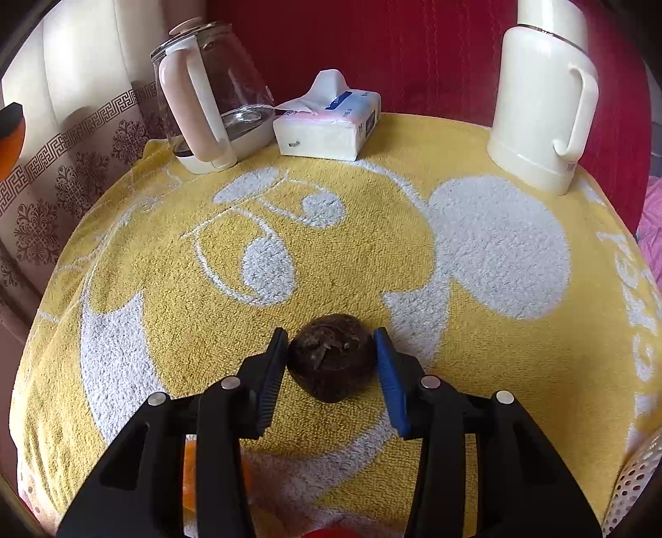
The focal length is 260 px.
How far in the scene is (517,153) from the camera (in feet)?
0.647

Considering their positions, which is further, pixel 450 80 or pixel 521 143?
pixel 450 80

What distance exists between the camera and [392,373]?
0.084 metres

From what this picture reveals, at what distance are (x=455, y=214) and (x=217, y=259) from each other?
185 mm

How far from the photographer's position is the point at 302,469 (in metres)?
0.092

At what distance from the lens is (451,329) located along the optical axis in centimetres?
12.6

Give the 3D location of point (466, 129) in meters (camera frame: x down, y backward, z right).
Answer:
(-0.198, -0.275, 0.194)

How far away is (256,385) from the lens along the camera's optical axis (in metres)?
0.076

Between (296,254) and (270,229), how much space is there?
33 mm

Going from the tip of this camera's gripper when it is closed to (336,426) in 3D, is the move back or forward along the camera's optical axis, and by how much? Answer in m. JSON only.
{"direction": "back", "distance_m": 0.025}

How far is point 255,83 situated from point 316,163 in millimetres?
147

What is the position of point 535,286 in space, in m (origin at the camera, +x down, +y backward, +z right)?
(0.010, -0.131, 0.141)

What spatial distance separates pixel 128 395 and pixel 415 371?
0.175 m

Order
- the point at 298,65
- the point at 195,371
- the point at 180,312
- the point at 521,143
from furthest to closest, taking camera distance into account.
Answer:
the point at 298,65 > the point at 521,143 > the point at 180,312 > the point at 195,371

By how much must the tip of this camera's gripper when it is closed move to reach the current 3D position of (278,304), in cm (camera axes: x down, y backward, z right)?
(-1.7, -2.0, -3.1)

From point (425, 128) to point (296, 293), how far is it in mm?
277

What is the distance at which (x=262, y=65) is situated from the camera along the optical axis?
2.012ft

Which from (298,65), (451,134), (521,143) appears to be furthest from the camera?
(298,65)

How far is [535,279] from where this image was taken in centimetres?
13.4

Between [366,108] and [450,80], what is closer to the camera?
[366,108]

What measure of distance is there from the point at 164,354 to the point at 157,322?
28 mm

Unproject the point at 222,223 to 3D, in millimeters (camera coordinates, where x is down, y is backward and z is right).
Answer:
(-40, -199, -88)

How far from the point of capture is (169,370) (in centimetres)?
12.8

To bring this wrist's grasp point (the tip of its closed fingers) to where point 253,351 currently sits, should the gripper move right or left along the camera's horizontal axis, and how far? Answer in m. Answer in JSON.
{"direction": "left", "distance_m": 0.043}

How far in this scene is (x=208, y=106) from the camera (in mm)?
186

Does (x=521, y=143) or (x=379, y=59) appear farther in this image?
(x=379, y=59)

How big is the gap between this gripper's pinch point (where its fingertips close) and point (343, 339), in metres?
0.023
